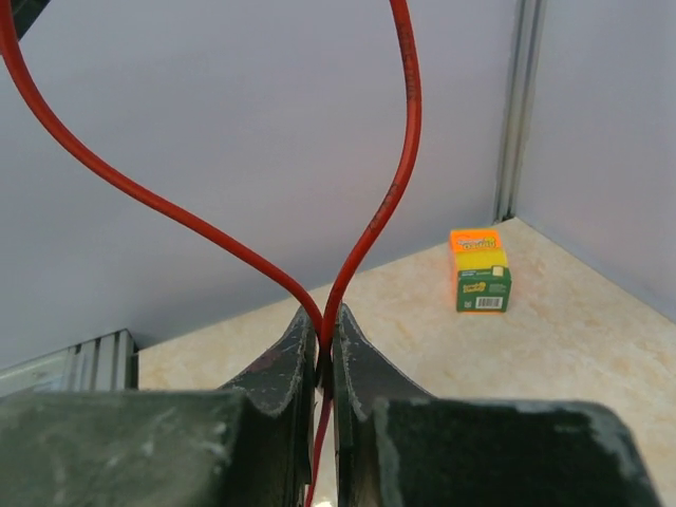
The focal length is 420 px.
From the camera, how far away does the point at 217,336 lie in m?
0.64

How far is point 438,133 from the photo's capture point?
2.247 feet

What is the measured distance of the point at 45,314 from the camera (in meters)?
0.61

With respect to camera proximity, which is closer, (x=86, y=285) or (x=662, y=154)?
(x=662, y=154)

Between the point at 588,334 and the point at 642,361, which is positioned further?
the point at 588,334

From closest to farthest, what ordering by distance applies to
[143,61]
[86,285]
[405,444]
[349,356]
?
1. [405,444]
2. [349,356]
3. [143,61]
4. [86,285]

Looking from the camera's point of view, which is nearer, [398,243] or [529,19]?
[529,19]

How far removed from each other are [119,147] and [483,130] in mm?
569

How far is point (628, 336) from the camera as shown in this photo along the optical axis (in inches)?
21.45

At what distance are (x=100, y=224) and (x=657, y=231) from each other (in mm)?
759

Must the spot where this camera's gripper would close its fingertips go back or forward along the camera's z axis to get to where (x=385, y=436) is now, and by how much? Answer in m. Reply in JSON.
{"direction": "back", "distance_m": 0.116}

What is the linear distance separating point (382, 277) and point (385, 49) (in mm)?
349

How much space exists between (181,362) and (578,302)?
1.933 ft

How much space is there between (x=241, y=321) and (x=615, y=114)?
618 mm

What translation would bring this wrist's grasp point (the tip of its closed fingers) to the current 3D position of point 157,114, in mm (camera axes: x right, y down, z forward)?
(-224, -200, 370)

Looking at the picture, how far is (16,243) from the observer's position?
1.768ft

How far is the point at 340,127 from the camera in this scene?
617 millimetres

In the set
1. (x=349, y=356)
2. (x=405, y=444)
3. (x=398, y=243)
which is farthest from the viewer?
(x=398, y=243)

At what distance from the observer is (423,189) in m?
0.73

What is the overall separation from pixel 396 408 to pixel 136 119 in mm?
574

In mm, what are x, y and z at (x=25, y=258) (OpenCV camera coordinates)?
(-423, 2, 554)

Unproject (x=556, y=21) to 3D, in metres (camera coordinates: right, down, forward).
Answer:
(0.318, -0.343, 0.595)

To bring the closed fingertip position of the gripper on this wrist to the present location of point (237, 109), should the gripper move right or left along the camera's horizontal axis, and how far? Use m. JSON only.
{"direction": "left", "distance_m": 0.131}

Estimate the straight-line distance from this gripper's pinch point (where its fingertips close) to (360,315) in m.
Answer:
0.49

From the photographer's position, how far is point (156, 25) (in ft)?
1.54

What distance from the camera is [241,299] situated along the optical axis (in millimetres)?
720

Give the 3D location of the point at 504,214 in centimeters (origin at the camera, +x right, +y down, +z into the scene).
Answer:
(33.2, -8.4, 82.2)
